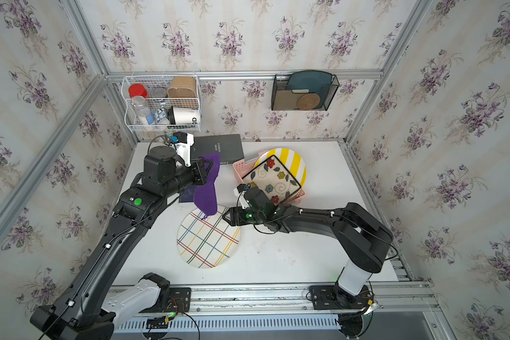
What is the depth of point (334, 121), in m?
1.20
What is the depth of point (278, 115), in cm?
116.8
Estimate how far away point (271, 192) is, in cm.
97.5
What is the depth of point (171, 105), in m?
0.96
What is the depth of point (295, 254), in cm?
84.8
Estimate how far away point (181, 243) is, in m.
0.87
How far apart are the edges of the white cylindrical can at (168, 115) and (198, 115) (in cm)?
12.4
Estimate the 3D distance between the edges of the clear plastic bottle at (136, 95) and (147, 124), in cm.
12.1
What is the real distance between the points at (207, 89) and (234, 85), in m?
0.13
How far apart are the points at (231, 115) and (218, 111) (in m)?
0.07
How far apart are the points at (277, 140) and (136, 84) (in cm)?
75.8
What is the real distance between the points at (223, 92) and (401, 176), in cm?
84.6
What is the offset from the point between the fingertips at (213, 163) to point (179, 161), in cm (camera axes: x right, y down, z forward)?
-5.8, -0.6, -17.4
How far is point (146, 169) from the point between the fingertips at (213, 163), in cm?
23.3
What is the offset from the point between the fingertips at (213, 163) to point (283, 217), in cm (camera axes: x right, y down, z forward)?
20.1, 15.1, -4.3
